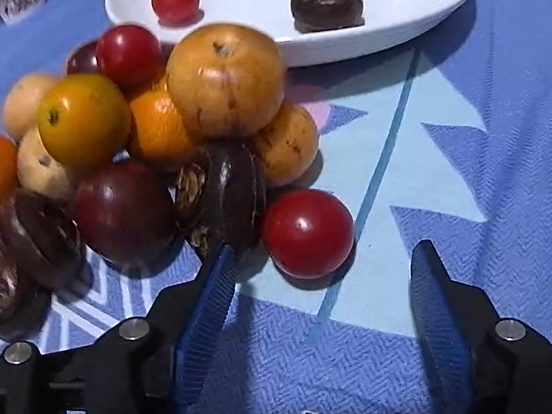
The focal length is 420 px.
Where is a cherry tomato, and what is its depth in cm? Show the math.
Position in the image: (308, 234)
Endpoints: (262, 234), (353, 234)
Apparent span = 353 - 262 = 91 px
Real span ≈ 3.0 cm
Depth = focal length * real span / apparent span = 420 * 3.0 / 91 = 13.8 cm
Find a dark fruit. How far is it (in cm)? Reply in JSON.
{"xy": [126, 219], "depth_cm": 12.9}
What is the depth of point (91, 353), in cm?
6.6
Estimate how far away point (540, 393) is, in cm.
5.6
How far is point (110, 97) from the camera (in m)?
0.137
